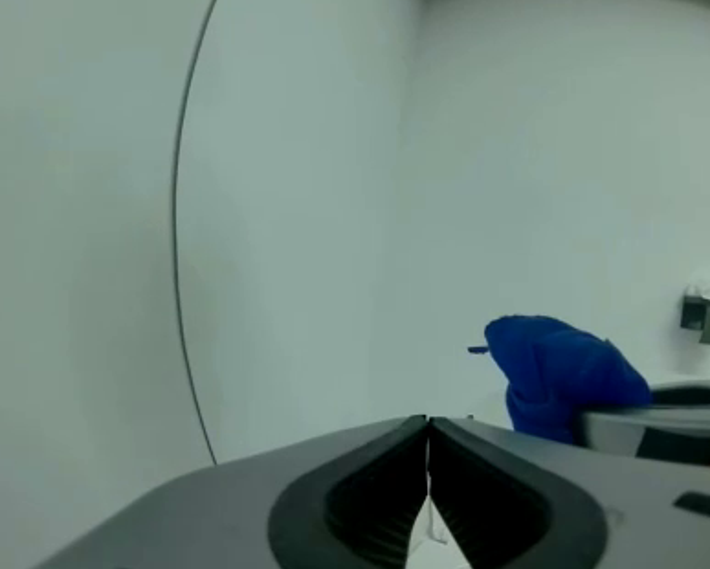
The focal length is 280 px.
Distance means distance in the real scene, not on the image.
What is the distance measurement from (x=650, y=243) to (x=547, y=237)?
1.087ft

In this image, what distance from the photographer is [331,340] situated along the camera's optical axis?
831 millimetres

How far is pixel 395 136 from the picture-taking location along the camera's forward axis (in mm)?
952

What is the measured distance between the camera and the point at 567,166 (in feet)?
2.17

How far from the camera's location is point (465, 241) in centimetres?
84.8

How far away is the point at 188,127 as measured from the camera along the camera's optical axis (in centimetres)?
41.2

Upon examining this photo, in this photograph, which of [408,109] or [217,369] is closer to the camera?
[217,369]

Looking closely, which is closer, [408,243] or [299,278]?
[299,278]

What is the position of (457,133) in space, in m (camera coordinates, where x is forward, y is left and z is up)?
(0.867, -0.346, 0.550)

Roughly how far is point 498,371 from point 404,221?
0.61 m

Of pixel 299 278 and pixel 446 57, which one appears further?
pixel 446 57

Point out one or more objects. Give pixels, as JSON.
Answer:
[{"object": "cloth", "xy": [562, 373]}]

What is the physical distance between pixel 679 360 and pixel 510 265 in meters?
0.63

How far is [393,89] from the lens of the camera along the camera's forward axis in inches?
34.84

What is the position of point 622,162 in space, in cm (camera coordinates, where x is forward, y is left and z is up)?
(55.9, -80.7, 39.5)

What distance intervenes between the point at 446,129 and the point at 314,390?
0.98 m

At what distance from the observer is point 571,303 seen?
658 millimetres

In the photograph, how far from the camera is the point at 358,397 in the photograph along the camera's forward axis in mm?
1008
